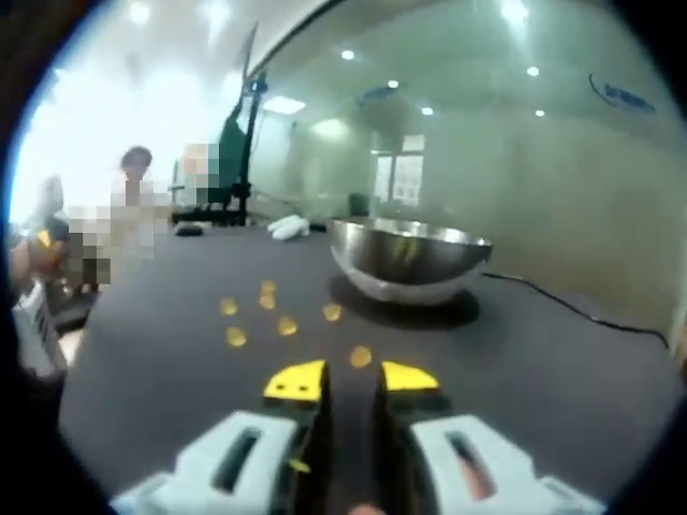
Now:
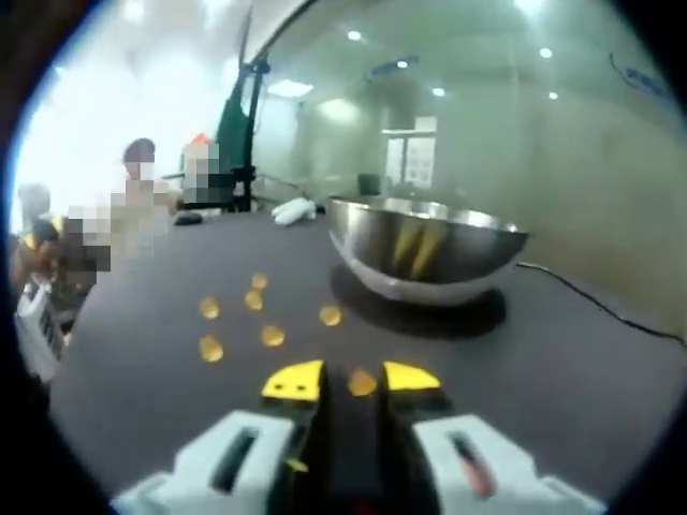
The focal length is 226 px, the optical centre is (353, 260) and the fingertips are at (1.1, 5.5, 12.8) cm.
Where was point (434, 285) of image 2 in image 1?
[415, 287]
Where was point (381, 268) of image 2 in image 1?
[374, 273]
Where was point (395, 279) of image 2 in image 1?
[385, 282]
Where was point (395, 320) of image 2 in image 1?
[384, 316]
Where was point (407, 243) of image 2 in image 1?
[394, 254]
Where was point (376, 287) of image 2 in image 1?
[368, 289]
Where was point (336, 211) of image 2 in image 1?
[337, 230]
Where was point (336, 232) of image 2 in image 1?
[337, 246]
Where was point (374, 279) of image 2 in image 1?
[367, 283]
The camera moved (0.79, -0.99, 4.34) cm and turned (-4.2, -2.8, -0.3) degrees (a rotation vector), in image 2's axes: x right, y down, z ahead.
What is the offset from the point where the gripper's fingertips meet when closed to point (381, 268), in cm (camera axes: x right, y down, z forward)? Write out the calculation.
Match in image 1: (374, 273)
Lens distortion: too large to triangulate
Estimated depth ~ 15.5 cm
Right of the camera = (x - centre x) * depth / focal length = (381 - 353) * 15.5 / 226 = 1.9 cm
Down from the camera = (y - centre y) * depth / focal length = (268 - 260) * 15.5 / 226 = 0.5 cm
From the fingertips = (right, down, depth) - fingertips = (1.9, 0.5, 15.5) - (1.1, 5.5, 12.8) = (0.8, -5.0, 2.7) cm
Between the fingers? no
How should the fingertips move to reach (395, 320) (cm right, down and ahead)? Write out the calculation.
Match in image 1: (384, 316)
Lens distortion: small
Without the rotation = (384, 316) rotated by (4.2, 2.8, 0.3) degrees = (395, 299)
Disparity in y = 299 - 320 = -21 px
Pixels from centre = 299 - 260 = 39 px
Depth = (focal length * move down - pixels from centre * move ahead) / disparity = (226 * (-0.99) - 39 * 4.34) / (-21) = (-223.74 - 169.26) / (-21) = -393 / (-21) = 18.7 cm
Right of the camera ~ 3.6 cm
Down from the camera ~ 5.1 cm
From the fingertips = (right, down, depth) - fingertips = (3.6, 5.1, 18.7) - (1.1, 5.5, 12.8) = (2.5, -0.4, 5.9) cm
Between the fingers? no
